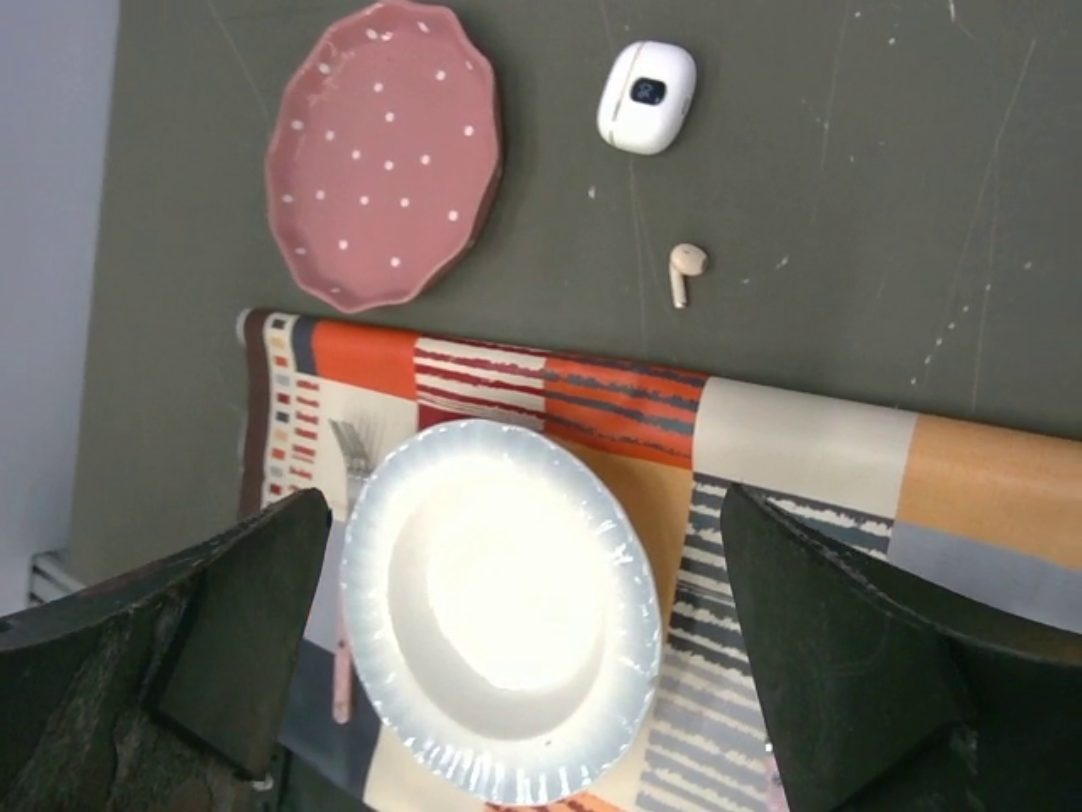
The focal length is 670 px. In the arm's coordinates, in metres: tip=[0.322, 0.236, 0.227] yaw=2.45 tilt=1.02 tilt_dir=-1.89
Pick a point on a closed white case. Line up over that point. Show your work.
Closed white case: pixel (646, 95)
Going straight down, the gripper lands at: (733, 470)
Gap right in the picture ≈ -0.038 m
Gap up in the picture ≈ 0.187 m
Picture right, in the arm's axes = (cos(yaw), sin(yaw)) = (cos(2.45), sin(2.45)) = (-0.770, 0.638)
Picture up, in the arm's axes = (-sin(yaw), cos(yaw)) = (-0.638, -0.770)
Move = gap right · picture right + gap up · picture up = -0.038 · (-0.770, 0.638) + 0.187 · (-0.638, -0.770) = (-0.090, -0.168) m
Target = tip + move = (0.322, 0.236) + (-0.090, -0.168) = (0.232, 0.068) m
Distance to move = √((-0.090)² + (-0.168)²) = 0.191 m
Lined up before moving (within 0.02 m)? 0.191 ≥ 0.02, so no
